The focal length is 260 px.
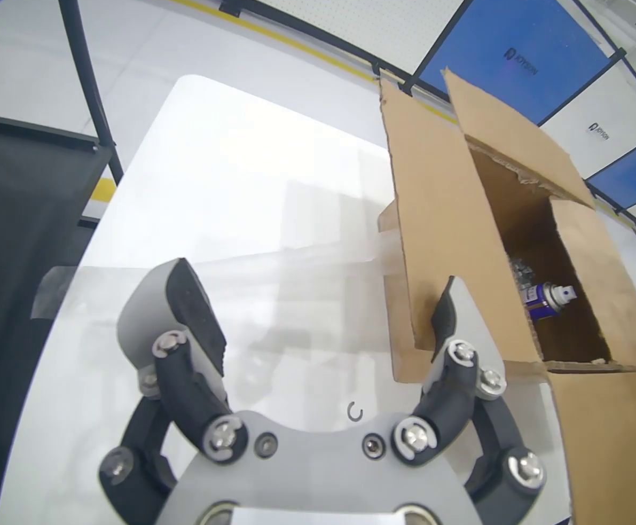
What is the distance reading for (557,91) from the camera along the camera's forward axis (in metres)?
2.11

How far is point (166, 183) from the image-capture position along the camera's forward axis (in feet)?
0.94

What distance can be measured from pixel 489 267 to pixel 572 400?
0.10 metres

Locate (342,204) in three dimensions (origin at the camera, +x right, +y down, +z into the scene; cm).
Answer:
(3.7, -8.5, 37.9)

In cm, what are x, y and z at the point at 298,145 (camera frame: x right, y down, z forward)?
(-3.0, -18.3, 39.7)

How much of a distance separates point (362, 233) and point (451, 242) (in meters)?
0.20

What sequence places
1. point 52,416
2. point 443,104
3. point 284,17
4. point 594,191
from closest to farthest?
point 52,416 < point 284,17 < point 443,104 < point 594,191

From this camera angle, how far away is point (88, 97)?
1.398ft

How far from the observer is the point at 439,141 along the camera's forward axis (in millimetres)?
219

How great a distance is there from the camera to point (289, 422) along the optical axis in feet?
0.76

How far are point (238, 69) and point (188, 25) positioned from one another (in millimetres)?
428

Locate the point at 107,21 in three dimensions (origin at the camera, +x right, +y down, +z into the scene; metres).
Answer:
(-1.109, -1.267, 1.224)

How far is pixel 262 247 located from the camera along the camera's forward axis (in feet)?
0.98

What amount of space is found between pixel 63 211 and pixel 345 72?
2.15 meters

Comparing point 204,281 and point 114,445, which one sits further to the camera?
point 204,281

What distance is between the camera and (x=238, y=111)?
379 millimetres

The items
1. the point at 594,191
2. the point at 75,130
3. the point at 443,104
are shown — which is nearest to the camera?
the point at 75,130

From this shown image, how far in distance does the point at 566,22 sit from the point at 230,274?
2989 millimetres

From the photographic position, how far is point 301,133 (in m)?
0.41

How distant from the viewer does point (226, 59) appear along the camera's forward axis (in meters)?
1.46

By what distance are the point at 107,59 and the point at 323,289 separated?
1.64m

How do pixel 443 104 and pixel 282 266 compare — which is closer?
pixel 282 266

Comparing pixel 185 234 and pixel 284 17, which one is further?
pixel 284 17
